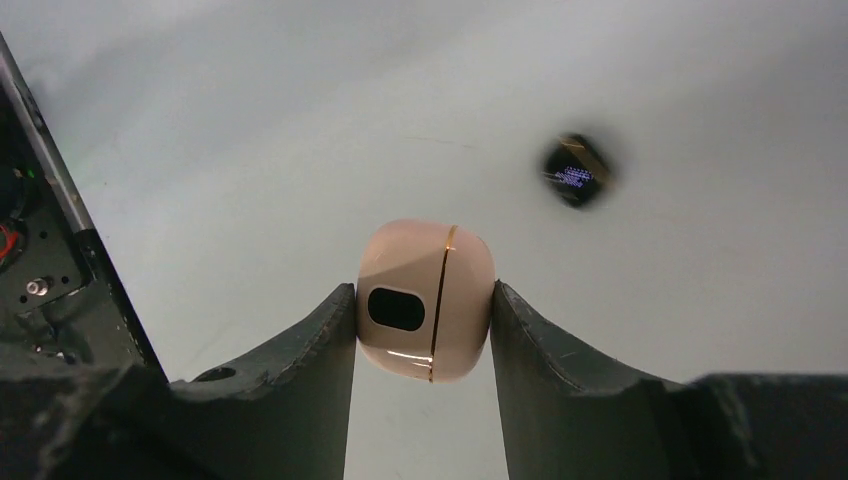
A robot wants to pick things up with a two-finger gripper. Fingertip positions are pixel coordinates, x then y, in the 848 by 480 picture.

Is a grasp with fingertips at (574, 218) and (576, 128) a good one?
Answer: Yes

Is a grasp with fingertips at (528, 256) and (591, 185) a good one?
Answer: No

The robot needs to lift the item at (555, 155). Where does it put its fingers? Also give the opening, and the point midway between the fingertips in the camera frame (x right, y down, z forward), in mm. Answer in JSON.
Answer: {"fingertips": [[537, 140], [604, 203]], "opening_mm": 70, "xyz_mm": [109, -53, 327]}

